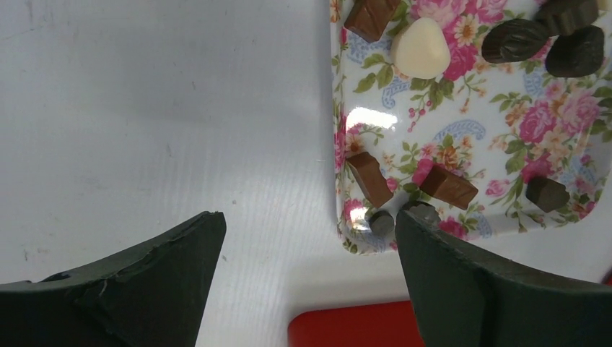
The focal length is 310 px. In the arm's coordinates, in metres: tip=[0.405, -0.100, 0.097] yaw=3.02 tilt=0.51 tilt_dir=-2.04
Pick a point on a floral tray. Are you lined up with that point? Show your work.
Floral tray: pixel (504, 123)
Where the gripper would land: (289, 163)
Offset right in the image ≈ 0.155 m
Offset up in the image ≈ 0.023 m
Image right, in the arm's axes = (cos(yaw), sin(yaw)) = (cos(3.02), sin(3.02)) = (-0.993, 0.121)
Image up, in the arm's axes = (-sin(yaw), cos(yaw)) = (-0.121, -0.993)
Move = offset right × image right + offset up × image up = 0.155 × (-0.993, 0.121) + 0.023 × (-0.121, -0.993) = (-0.157, -0.004) m
Target = tip + move = (0.405, -0.100) + (-0.157, -0.004) = (0.248, -0.104) m
Distance to move = √((-0.157)² + (-0.004)²) = 0.157 m
Lined up (within 0.02 m)? 0.157 ≥ 0.02, so no
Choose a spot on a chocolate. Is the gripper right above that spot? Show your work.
Chocolate: pixel (444, 186)
Where the gripper would land: (289, 163)
Offset right in the image ≈ 0.108 m
Offset up in the image ≈ -0.018 m
Image right, in the arm's axes = (cos(yaw), sin(yaw)) = (cos(3.02), sin(3.02)) = (-0.993, 0.121)
Image up, in the arm's axes = (-sin(yaw), cos(yaw)) = (-0.121, -0.993)
Move = offset right × image right + offset up × image up = 0.108 × (-0.993, 0.121) + (-0.018) × (-0.121, -0.993) = (-0.105, 0.031) m
Target = tip + move = (0.405, -0.100) + (-0.105, 0.031) = (0.300, -0.069) m
Distance to move = √((-0.105)² + 0.031²) = 0.109 m
Lined up (within 0.02 m)? 0.109 ≥ 0.02, so no
